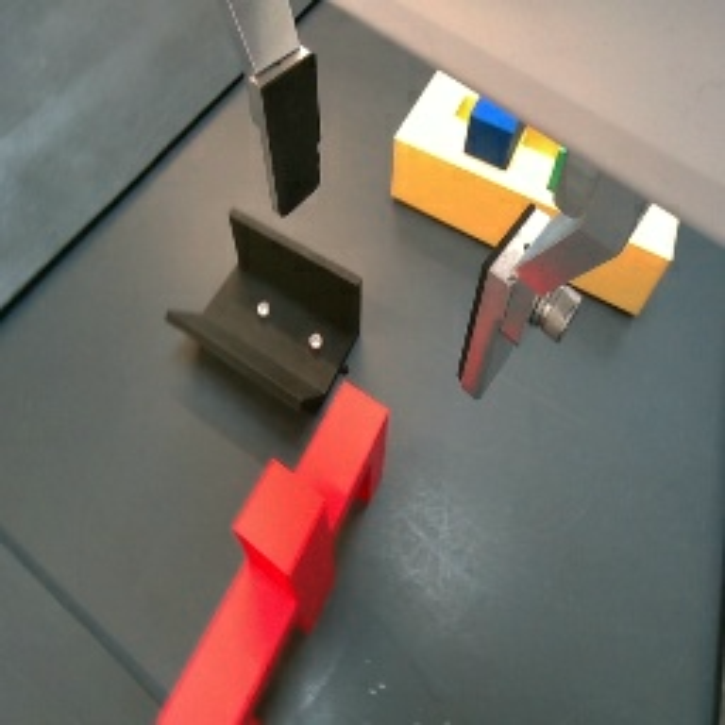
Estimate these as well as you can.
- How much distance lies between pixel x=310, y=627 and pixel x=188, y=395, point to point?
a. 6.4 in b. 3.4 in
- a
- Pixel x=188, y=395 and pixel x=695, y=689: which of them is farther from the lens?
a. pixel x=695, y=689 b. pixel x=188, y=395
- b
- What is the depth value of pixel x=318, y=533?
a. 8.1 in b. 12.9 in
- a
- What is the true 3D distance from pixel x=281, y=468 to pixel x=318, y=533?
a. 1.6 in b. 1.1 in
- b
